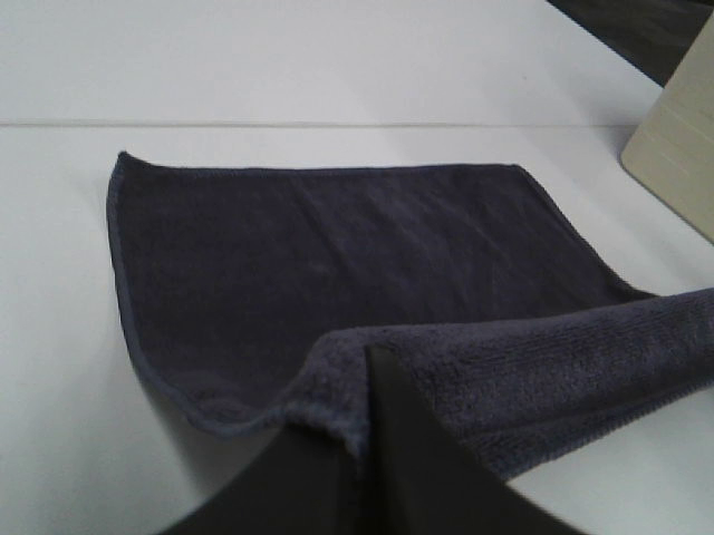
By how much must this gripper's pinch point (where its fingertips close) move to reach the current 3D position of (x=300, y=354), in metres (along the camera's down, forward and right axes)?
(0.024, 0.155, -0.027)

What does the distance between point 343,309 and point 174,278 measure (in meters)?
0.09

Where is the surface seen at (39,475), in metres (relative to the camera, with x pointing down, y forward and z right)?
(0.086, 0.207, -0.117)

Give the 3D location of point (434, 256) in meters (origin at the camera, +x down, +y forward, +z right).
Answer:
(0.009, 0.362, 0.053)

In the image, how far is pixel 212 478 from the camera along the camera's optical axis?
224 mm

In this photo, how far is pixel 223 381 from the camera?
0.826ft

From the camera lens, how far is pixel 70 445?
0.715 feet

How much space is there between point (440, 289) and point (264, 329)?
116 mm

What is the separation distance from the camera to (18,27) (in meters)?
0.41

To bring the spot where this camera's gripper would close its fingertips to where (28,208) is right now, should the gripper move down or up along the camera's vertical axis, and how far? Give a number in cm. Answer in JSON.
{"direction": "up", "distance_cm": 5.0}

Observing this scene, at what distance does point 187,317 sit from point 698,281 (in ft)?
1.31

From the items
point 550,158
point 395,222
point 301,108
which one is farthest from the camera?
point 550,158

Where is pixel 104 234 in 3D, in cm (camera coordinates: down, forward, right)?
(-0.5, 29.8, -13.5)

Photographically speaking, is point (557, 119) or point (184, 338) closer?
point (184, 338)

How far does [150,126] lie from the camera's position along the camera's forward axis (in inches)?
14.85

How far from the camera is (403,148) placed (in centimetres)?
45.7

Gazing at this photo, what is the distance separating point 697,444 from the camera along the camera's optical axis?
12.52 inches

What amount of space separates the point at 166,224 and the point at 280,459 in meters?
0.26

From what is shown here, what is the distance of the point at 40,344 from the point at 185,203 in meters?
0.12

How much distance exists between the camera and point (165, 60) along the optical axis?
0.44 meters

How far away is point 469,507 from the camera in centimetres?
6.4

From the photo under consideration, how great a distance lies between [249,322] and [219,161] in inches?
5.42

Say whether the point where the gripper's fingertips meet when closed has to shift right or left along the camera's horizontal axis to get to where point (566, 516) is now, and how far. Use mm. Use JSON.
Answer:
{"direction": "right", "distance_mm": 99}

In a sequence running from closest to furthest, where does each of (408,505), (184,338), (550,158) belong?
(408,505) < (184,338) < (550,158)

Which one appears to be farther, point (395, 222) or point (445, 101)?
point (445, 101)

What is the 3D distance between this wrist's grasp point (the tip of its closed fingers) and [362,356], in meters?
0.01
